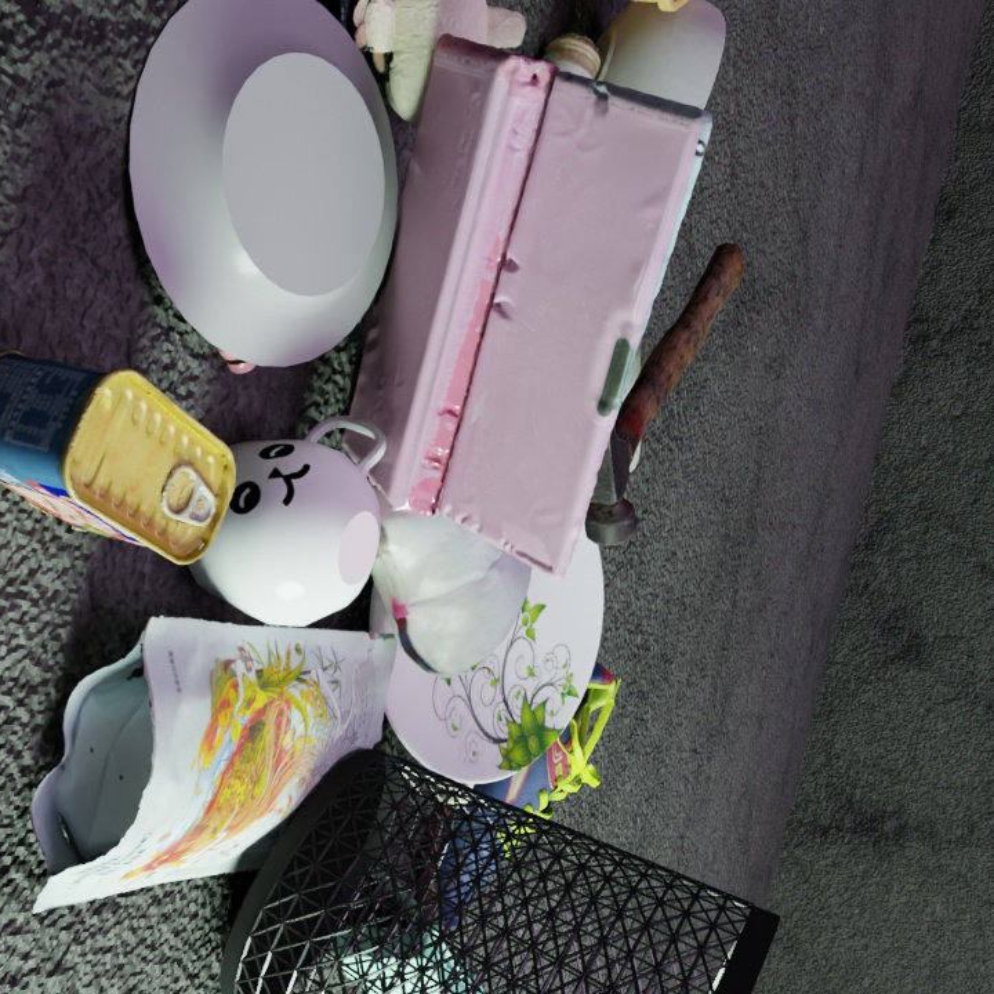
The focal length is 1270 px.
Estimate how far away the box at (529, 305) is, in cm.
62.2
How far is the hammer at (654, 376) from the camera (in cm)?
88.5
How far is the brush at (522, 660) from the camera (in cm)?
93.9
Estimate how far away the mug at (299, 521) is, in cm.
62.3
